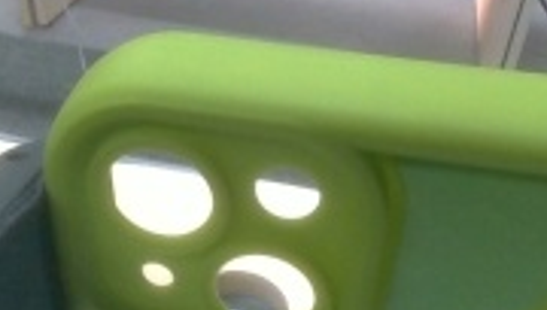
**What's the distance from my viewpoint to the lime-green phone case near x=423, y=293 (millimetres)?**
Roughly 80 millimetres.

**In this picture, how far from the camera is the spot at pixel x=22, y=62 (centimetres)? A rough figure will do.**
The camera is 162 centimetres from the spot at pixel x=22, y=62.

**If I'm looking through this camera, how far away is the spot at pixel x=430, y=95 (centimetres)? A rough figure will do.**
Close to 7 centimetres.

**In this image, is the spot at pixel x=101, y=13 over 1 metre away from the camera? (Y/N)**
Y

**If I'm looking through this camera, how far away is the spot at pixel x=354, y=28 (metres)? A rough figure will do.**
Maybe 1.87 metres.

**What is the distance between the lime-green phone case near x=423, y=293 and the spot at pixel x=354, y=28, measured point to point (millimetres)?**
Estimated: 1837 millimetres.

